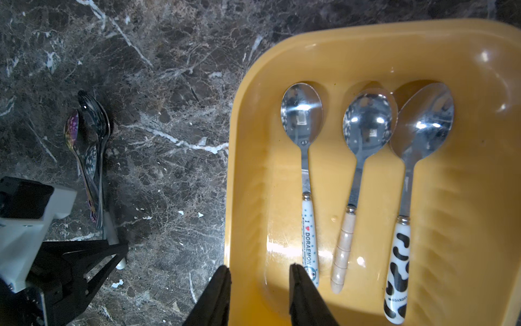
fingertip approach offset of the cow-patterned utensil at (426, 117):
2.8 in
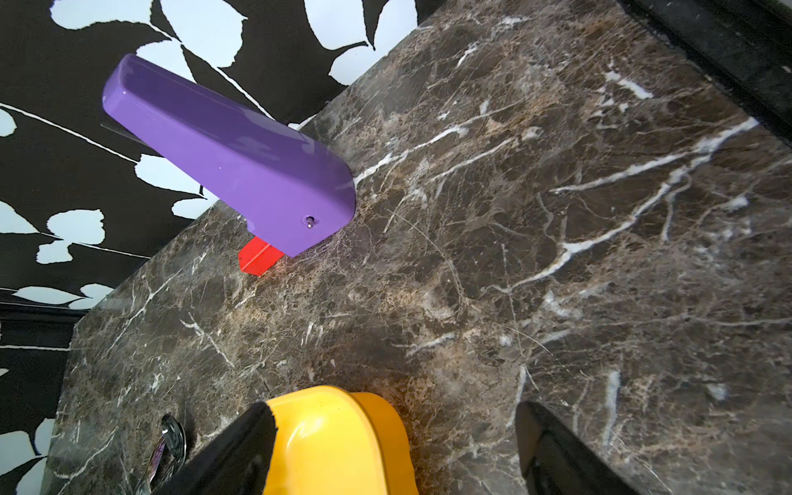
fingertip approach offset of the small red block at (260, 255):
9.7 in
